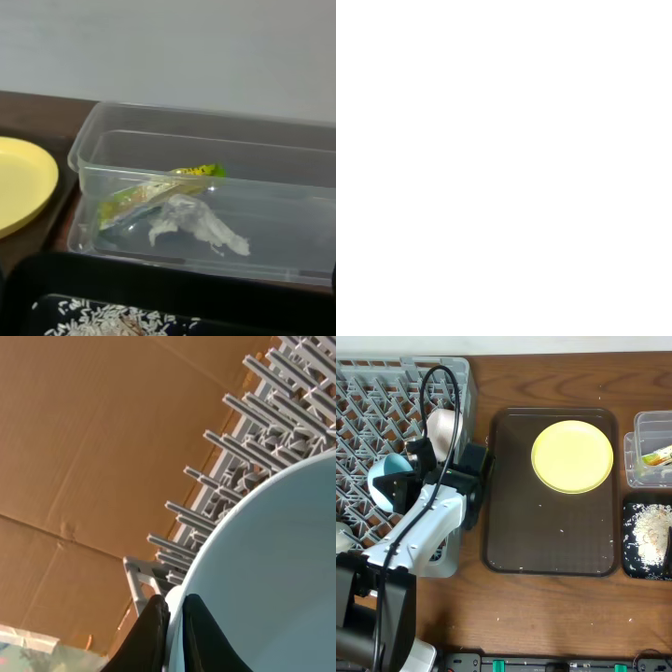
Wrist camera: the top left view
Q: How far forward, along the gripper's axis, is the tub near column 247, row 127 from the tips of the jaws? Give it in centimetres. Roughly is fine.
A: 27
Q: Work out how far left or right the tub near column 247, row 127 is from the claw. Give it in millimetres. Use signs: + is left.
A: -92
